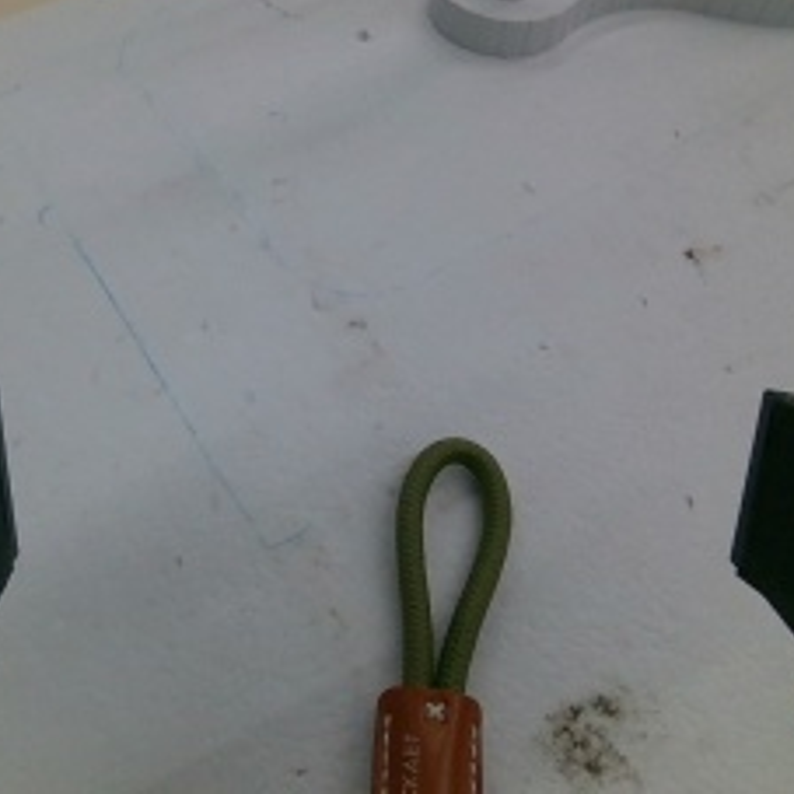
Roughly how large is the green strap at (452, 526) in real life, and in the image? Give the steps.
True size ≈ 6.2 cm
Opposite edges: (452, 438), (452, 687)
Size in pixels = 687 - 438 = 249 px
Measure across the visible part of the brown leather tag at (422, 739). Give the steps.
True size ≈ 2.3 cm
Opposite edges: (376, 739), (480, 739)
Size in pixels = 480 - 376 = 104 px
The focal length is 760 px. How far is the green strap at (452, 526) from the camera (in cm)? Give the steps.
Depth = focal length × true size / size in pixels = 760 × 6.2 / 249 = 18.9 cm
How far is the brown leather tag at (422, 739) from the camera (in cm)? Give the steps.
Depth = focal length × true size / size in pixels = 760 × 2.3 / 104 = 16.8 cm
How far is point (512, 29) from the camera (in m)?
0.295
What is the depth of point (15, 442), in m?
0.217
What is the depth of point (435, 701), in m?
0.168
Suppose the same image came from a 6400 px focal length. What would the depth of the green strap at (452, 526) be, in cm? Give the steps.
Depth = focal length × true size / size in pixels = 6400 × 6.2 / 249 = 159.4 cm
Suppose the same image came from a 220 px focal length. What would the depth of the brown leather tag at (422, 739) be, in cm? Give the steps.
Depth = focal length × true size / size in pixels = 220 × 2.3 / 104 = 4.9 cm
